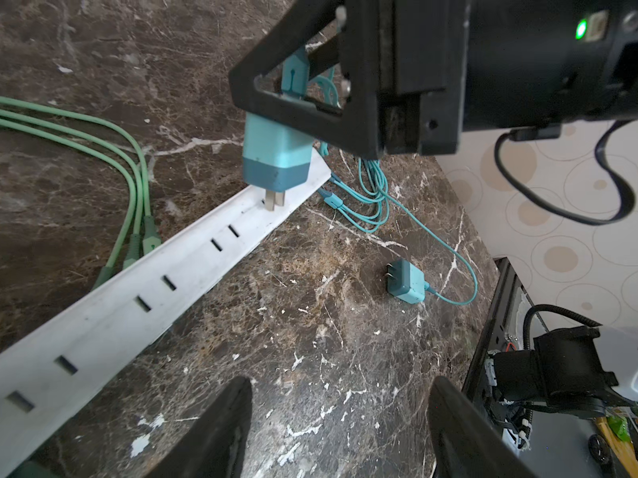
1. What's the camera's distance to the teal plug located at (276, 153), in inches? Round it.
~5 in
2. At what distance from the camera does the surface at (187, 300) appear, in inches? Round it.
~5 in
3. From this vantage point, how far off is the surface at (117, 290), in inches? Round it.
~5 in
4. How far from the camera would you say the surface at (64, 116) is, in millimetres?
~204 mm
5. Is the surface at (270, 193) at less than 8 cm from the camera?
Nope
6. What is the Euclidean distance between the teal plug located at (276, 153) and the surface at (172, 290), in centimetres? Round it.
~8 cm
